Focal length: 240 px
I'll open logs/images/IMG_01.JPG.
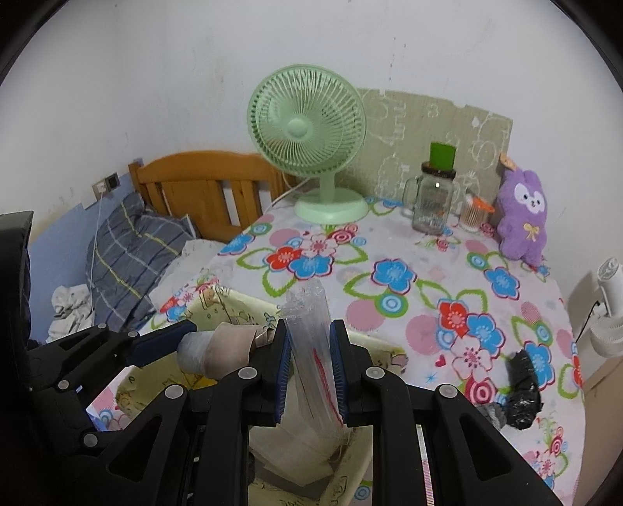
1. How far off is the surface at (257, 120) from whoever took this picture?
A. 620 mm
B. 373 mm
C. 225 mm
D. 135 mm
B
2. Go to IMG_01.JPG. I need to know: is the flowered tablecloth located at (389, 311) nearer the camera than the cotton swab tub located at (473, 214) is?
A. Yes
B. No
A
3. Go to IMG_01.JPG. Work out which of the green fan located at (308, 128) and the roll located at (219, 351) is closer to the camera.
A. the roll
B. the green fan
A
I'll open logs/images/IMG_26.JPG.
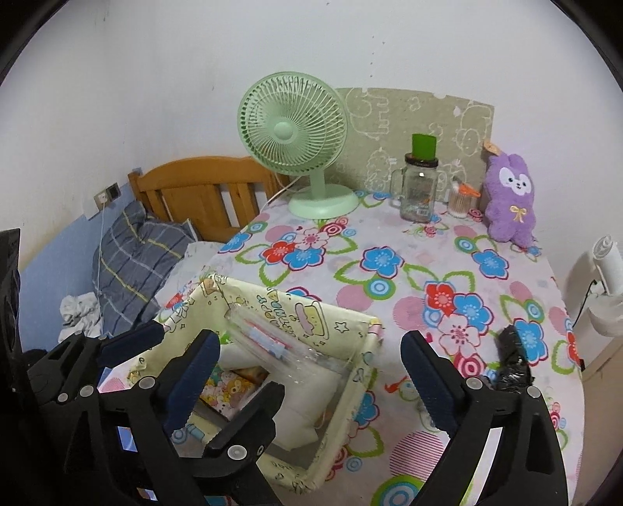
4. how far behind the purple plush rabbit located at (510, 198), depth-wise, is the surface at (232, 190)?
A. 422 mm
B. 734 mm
A
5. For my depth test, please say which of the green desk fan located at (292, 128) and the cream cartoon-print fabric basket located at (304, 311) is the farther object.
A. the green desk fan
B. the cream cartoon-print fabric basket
A
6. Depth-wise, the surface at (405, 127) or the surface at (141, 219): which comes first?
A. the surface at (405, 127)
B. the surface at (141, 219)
A
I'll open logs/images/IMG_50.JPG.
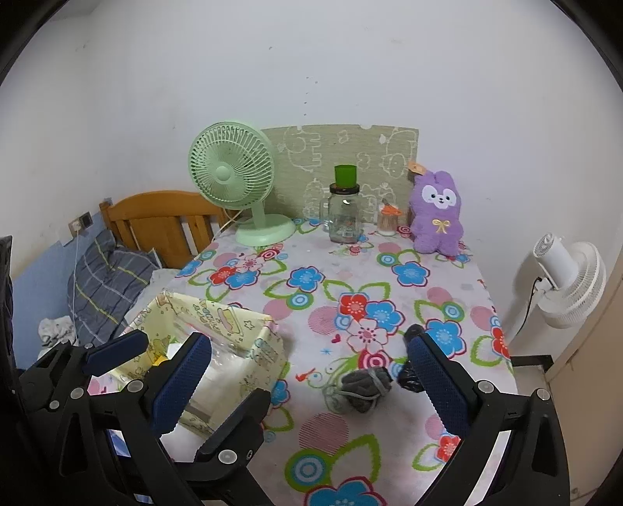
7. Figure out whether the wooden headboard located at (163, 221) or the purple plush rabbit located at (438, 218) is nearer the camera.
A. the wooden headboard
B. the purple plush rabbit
B
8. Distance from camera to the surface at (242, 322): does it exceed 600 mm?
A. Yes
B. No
B
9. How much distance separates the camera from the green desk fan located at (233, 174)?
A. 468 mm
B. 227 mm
A
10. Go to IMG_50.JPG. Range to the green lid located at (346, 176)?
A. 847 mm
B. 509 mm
B
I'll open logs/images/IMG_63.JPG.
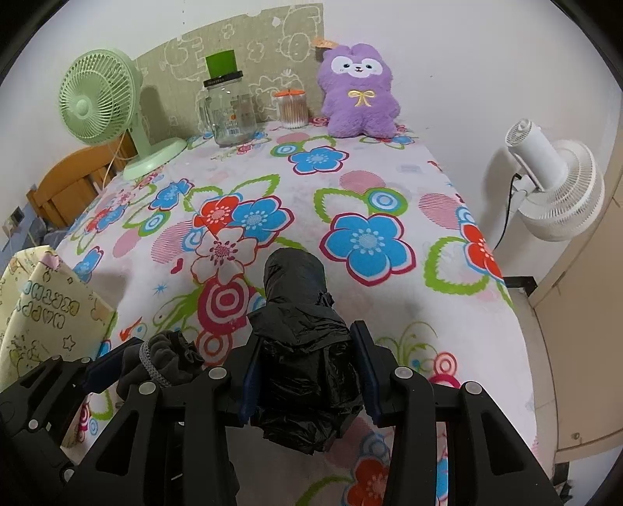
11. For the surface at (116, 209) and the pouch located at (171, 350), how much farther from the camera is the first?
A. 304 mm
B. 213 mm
B
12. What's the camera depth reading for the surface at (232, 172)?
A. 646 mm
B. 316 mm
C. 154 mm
B
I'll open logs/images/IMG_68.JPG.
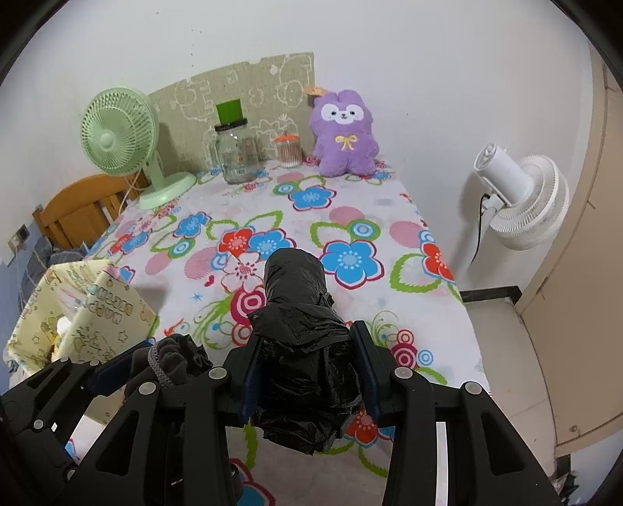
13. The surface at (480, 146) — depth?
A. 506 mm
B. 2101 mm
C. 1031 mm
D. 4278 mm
A
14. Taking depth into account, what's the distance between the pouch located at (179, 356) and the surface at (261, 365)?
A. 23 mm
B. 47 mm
B
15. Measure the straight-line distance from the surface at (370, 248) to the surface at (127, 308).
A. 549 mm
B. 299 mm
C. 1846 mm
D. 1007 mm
B
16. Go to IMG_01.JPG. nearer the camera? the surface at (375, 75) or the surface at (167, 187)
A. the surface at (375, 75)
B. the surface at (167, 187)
A
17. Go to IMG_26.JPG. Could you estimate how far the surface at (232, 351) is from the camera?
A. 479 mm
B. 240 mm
B
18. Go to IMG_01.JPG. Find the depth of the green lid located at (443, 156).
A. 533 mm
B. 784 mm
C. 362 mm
C
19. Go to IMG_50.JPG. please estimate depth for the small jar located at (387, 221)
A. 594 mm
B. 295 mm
A
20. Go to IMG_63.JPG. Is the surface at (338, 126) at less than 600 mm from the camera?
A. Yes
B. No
A
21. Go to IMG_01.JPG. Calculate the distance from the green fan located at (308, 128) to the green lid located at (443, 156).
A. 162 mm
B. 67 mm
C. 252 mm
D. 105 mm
C
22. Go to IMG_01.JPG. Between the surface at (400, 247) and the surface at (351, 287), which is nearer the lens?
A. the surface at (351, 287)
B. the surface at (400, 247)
A
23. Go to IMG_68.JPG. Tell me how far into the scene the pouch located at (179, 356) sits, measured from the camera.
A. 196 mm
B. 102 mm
B
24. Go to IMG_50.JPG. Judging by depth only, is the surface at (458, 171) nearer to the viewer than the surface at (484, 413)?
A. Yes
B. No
B
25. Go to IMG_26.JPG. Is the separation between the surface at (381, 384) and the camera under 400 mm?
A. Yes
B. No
A
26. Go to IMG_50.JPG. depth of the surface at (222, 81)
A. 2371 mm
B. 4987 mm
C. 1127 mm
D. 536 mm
D
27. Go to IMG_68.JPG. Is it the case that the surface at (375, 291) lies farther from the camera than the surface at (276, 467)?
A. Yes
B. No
A
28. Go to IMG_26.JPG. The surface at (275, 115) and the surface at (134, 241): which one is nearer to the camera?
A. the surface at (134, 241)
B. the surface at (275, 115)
B
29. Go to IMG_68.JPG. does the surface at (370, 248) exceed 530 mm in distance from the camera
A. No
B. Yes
A
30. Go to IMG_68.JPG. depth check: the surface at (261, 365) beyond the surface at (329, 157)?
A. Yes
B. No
B
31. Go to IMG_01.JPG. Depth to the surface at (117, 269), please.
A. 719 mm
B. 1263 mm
A
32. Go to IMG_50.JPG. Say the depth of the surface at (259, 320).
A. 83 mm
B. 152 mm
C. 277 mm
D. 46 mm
C
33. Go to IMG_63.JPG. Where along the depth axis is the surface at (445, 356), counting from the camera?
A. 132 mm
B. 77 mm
A
